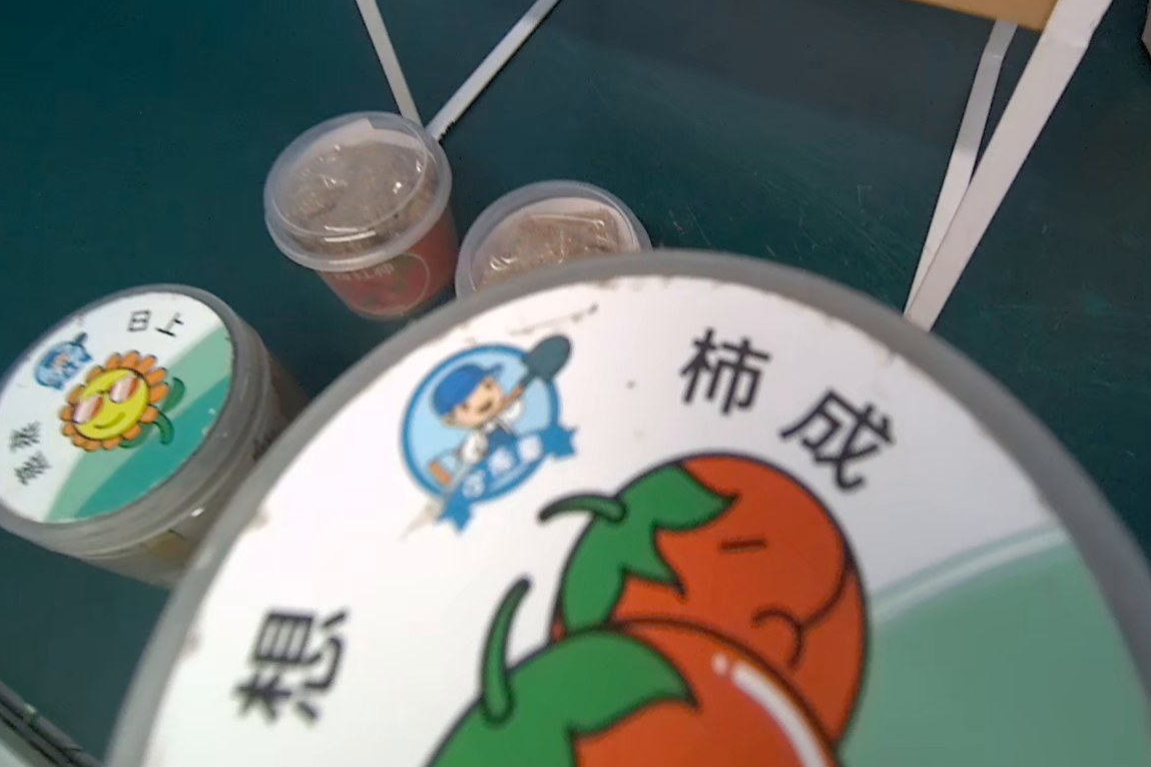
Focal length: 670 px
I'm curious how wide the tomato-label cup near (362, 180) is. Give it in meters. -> around 0.078 meters
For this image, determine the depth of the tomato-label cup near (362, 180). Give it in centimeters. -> around 31.2 centimeters
